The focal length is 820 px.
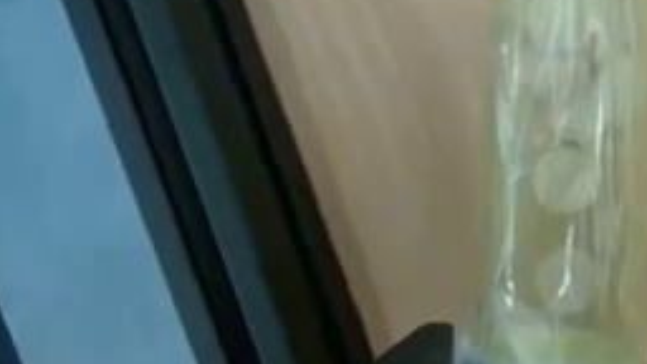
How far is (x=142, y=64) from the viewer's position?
0.459ft

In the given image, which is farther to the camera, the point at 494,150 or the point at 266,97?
the point at 266,97

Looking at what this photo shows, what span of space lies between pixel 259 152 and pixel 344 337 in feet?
0.111

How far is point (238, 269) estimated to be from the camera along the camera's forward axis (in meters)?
0.133

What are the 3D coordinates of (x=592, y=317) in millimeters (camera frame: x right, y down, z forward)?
(37, 19, 107)

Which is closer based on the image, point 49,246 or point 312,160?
point 312,160

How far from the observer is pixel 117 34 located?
141mm

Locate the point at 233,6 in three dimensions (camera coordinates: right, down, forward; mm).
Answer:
(-14, -29, 145)

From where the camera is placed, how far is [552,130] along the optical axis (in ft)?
0.359

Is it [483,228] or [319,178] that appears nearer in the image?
[483,228]

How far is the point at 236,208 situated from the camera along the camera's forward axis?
0.133 meters

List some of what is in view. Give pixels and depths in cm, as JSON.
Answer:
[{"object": "yellow-green bottle", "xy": [559, 203], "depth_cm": 10.9}, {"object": "black frame rail", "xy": [216, 163], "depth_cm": 13.4}]

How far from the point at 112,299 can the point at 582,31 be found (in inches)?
4.36

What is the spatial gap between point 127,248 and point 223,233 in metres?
0.043

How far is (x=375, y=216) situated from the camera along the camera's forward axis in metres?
0.138

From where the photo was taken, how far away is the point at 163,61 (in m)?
0.136

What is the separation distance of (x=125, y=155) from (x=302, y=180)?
2.8 centimetres

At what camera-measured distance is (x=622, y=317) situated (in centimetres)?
10.7
